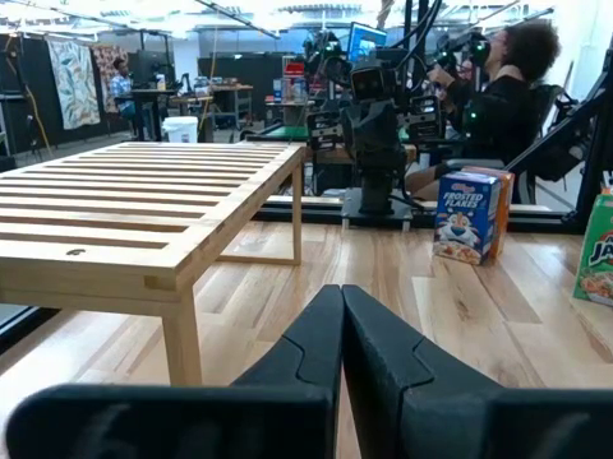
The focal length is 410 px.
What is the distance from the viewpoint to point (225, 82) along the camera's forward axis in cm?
454.0

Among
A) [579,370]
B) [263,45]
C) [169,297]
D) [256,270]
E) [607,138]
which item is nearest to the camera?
[169,297]

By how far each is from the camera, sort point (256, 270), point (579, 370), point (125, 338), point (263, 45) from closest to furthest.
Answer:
point (579, 370) < point (125, 338) < point (256, 270) < point (263, 45)

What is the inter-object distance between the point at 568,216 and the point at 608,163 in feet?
0.345

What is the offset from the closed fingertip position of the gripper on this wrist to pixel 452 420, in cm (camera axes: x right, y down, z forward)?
(0.6, 0.1, -6.5)

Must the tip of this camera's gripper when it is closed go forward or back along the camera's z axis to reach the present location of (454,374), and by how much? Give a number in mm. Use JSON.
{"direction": "back", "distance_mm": 48}

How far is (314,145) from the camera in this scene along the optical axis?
24.16 inches

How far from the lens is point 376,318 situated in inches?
3.25

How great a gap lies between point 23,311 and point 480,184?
579mm

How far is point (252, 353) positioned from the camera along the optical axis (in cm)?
40.3

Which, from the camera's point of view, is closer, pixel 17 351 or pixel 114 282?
pixel 114 282

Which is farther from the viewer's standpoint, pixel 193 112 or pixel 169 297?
pixel 193 112

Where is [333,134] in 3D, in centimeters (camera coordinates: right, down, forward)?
(4.1, -14.3, 62.5)

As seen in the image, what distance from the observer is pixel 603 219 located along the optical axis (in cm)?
45.7

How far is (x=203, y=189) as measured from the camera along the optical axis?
328 mm

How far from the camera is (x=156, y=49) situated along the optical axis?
4.503 metres

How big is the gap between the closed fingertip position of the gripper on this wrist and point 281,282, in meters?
0.441

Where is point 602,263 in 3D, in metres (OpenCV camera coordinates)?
(0.340, 0.039, 0.470)

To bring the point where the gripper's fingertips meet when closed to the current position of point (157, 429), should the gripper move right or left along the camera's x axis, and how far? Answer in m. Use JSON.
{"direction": "left", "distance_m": 0.023}

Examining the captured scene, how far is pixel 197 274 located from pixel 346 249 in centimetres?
45.6

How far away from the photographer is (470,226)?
0.587 metres

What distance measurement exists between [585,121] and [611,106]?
0.039 m

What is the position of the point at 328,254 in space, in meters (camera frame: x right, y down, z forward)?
(0.034, 0.038, 0.634)

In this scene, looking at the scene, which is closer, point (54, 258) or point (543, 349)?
point (54, 258)

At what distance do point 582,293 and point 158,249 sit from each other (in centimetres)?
50.2

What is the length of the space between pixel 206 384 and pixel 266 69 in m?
4.507

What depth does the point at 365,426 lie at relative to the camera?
78mm
